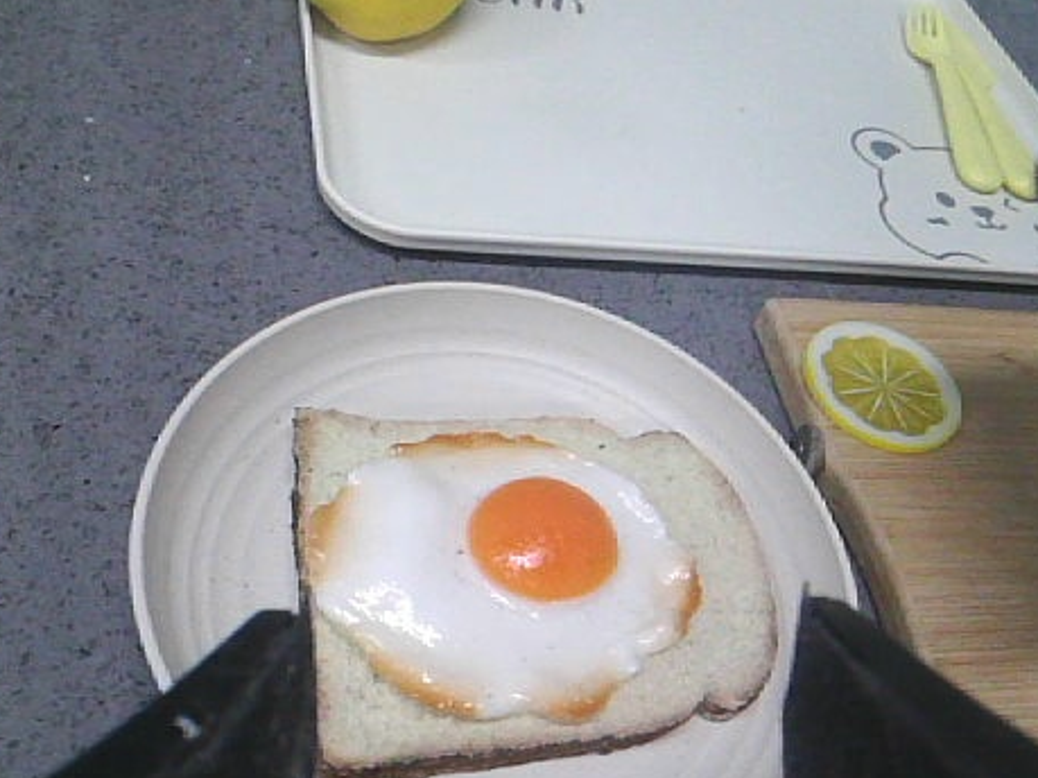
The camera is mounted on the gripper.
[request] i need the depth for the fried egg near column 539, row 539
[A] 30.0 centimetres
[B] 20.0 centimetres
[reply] A
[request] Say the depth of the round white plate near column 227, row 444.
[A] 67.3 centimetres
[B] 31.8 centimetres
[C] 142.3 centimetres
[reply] B
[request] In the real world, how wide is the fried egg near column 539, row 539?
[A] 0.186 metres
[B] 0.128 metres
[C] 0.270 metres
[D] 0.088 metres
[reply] D
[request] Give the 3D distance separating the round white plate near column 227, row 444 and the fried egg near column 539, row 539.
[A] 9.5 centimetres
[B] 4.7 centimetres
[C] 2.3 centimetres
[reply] A
